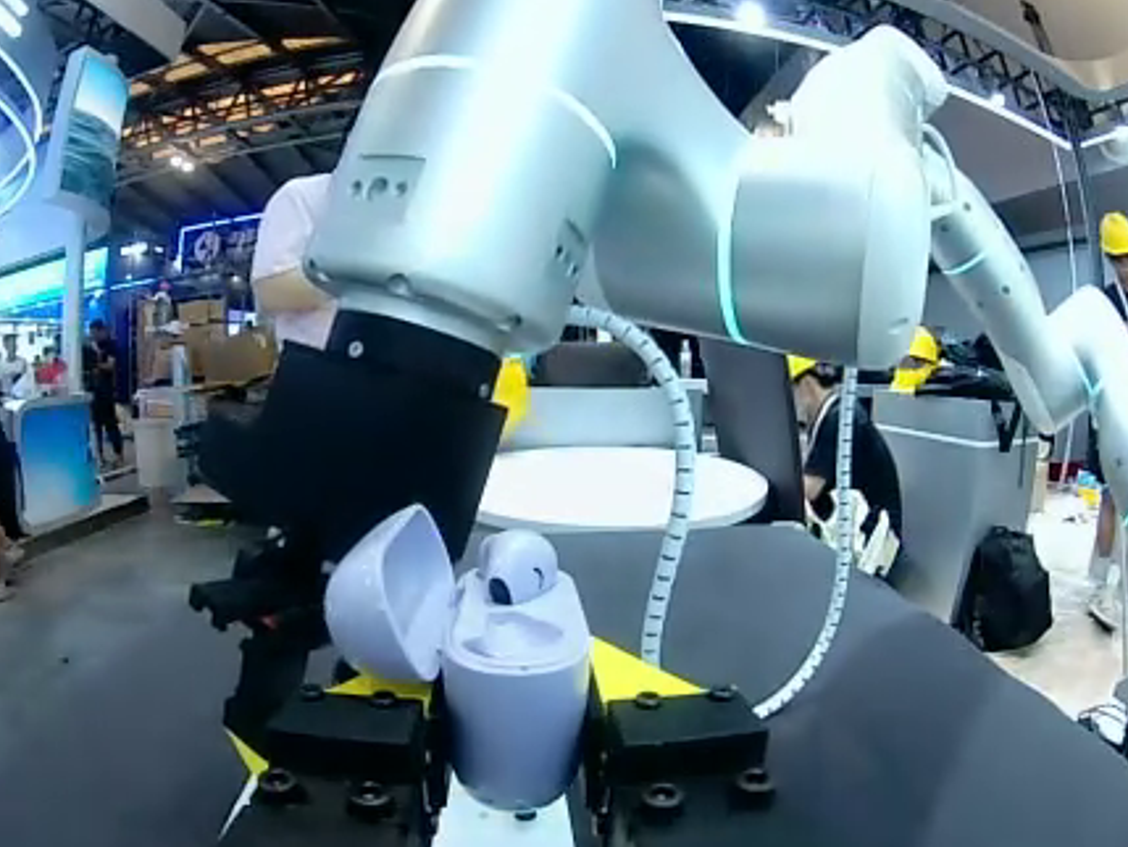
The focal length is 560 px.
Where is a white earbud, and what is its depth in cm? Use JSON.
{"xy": [516, 558], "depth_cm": 9.9}
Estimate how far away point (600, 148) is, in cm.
16.2
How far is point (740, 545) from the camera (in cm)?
58.5
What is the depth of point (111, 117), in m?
2.305
